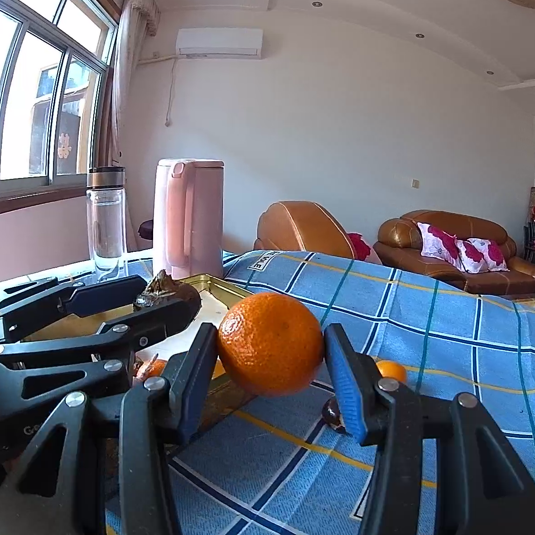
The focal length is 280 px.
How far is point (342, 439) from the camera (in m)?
0.191
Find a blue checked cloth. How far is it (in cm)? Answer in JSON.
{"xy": [269, 468], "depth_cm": 16.2}
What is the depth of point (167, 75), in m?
2.070
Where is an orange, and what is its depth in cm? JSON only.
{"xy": [269, 335], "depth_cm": 10.2}
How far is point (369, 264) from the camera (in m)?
0.456
